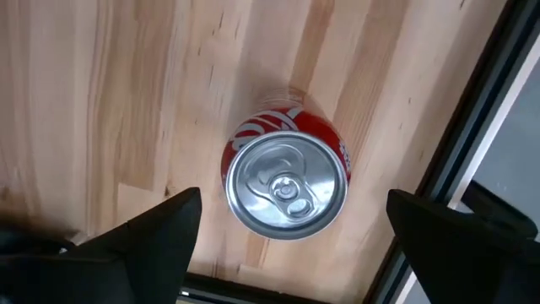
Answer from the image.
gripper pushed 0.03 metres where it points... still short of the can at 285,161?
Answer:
no
